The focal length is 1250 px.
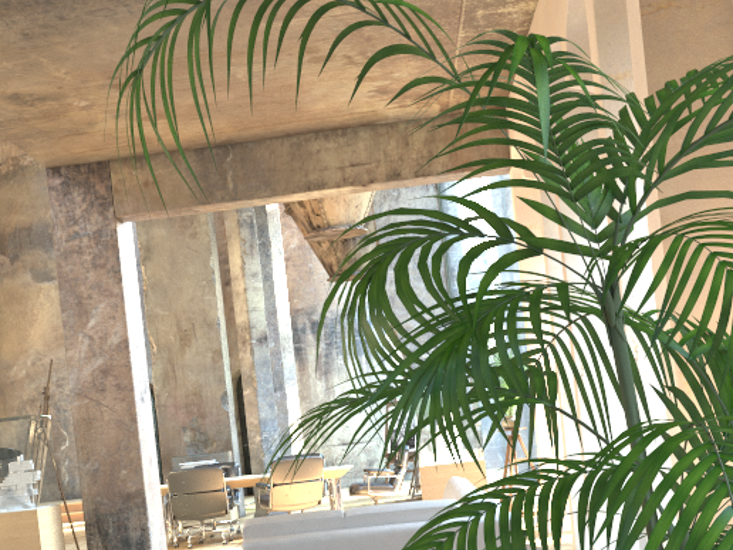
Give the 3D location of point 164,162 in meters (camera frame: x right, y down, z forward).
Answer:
(-1.88, -1.02, 11.74)

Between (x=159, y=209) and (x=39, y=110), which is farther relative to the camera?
(x=159, y=209)

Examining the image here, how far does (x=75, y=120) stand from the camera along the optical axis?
33.8 ft

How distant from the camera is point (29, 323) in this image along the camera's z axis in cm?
2520

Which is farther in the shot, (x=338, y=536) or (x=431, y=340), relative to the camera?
(x=338, y=536)

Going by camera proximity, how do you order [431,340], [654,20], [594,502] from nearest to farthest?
1. [594,502]
2. [431,340]
3. [654,20]

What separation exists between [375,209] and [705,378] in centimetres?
1628

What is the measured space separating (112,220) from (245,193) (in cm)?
126

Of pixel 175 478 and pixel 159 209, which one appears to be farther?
pixel 175 478

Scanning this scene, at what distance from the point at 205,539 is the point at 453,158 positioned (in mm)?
5202

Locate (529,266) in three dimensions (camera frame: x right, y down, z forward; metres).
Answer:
(1.46, -0.06, 11.58)

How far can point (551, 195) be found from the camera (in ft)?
31.8

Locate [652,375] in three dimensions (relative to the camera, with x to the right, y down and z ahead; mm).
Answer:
(1474, 528, 6562)

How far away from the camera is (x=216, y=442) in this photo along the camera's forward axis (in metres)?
18.3

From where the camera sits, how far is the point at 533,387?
253 centimetres

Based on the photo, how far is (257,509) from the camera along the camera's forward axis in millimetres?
17481

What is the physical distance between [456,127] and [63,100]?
3.69m

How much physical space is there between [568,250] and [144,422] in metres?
10.2

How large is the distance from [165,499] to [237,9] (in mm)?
12620

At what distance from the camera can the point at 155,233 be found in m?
18.7

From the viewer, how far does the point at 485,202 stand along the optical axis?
50.7 metres

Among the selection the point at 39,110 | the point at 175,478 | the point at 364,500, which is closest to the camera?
the point at 39,110

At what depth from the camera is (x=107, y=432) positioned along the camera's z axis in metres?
11.5
